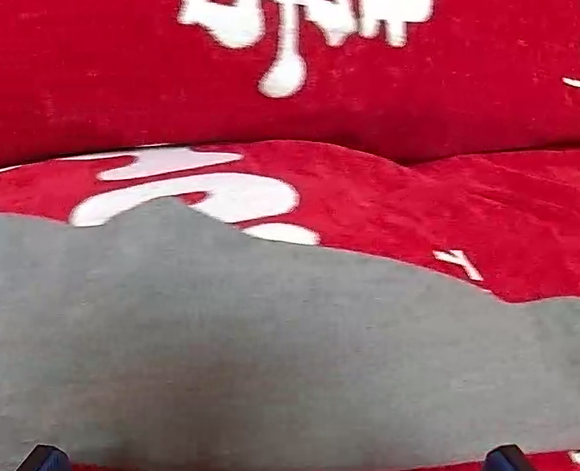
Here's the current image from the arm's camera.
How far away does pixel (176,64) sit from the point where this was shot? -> Roughly 0.304 m.
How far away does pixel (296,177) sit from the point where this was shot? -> Roughly 0.346 m.
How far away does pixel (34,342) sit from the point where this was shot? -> Roughly 0.189 m.
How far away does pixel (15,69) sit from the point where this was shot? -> Roughly 0.266 m.
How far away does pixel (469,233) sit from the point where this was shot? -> Roughly 0.339 m.
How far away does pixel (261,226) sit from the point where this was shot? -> Roughly 0.291 m.
